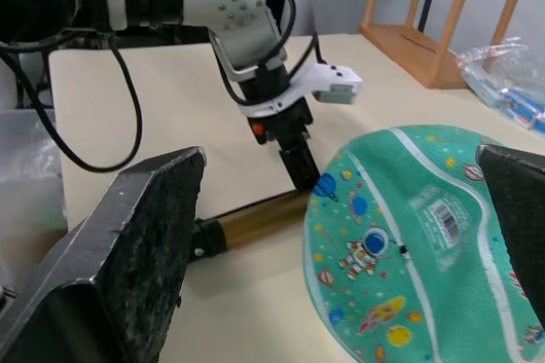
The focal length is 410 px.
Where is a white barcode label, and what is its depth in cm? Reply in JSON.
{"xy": [444, 219], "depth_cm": 25.2}
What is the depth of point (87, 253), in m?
0.058
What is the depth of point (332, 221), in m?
0.284
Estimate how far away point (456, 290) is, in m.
0.227
